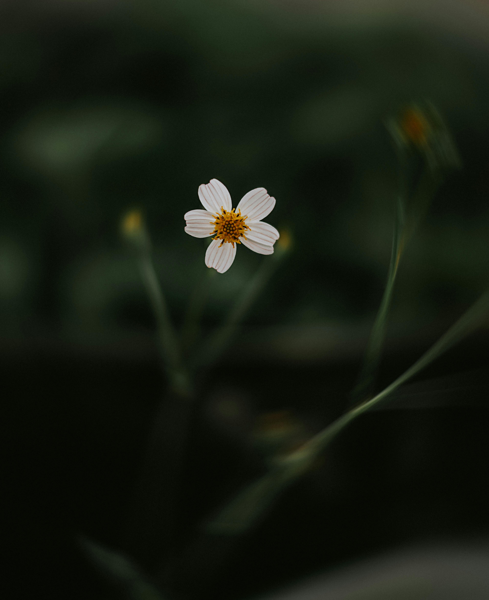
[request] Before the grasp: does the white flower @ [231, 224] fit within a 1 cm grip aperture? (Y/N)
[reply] N
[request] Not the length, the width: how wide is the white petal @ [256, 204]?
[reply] ~0.8 cm
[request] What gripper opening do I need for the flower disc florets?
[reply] ~1.0 cm
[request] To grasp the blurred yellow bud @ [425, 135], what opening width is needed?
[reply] ~1.5 cm
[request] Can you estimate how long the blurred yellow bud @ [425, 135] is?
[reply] ~2.5 cm
